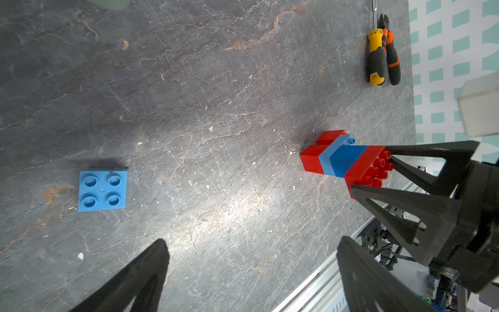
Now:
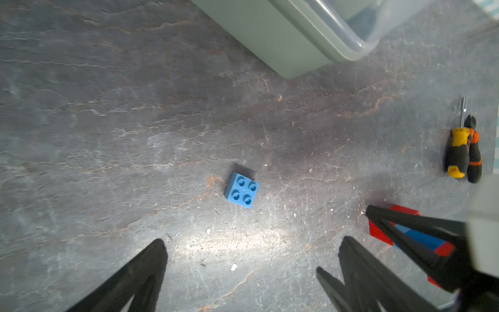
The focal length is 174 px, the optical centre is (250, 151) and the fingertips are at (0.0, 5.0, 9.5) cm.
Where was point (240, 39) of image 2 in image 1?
out of view
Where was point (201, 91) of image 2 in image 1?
out of view
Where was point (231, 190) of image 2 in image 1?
[80, 196]
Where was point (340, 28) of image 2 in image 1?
out of view
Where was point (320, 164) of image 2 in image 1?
[223, 117]
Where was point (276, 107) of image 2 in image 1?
[124, 59]
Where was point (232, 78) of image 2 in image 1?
[13, 30]
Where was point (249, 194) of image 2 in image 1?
[115, 191]
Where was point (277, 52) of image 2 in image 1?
out of view
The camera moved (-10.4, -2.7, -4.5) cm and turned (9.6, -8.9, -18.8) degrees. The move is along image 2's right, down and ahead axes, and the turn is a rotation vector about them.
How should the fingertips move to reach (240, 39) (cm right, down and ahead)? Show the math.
Same point in image 1: out of view, so can't triangulate
Estimated depth ≈ 21.1 cm
Right of the camera ≈ -1.3 cm
Down from the camera ≈ -12.7 cm
From the fingertips = (right, down, depth) - fingertips = (-1.3, -12.7, 21.1) - (0.0, 5.0, 9.5) = (-1.3, -17.7, 11.6) cm
Would closing now pinch that exact spot? no
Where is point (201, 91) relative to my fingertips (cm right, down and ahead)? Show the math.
Same point in image 1: out of view, so can't triangulate
Estimated depth ≈ 20.8 cm
Right of the camera ≈ -5.9 cm
Down from the camera ≈ -6.7 cm
From the fingertips = (right, down, depth) - fingertips = (-5.9, -6.7, 20.8) - (0.0, 5.0, 9.5) = (-5.9, -11.7, 11.3) cm
Would closing now pinch that exact spot? no
